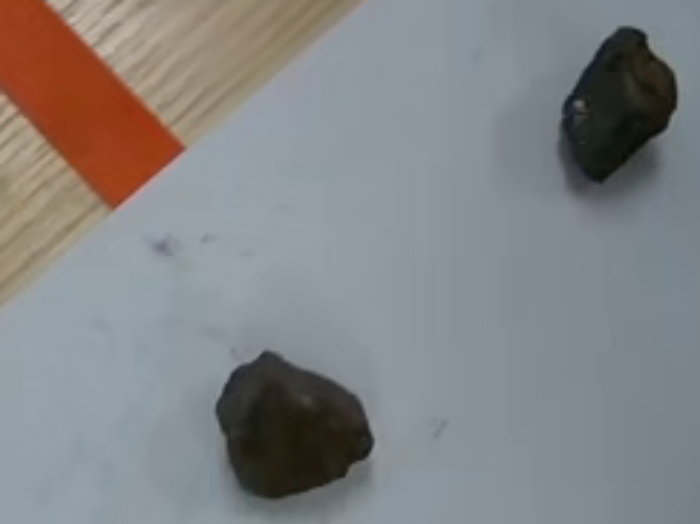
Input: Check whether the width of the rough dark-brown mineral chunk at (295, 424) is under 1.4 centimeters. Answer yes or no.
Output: no
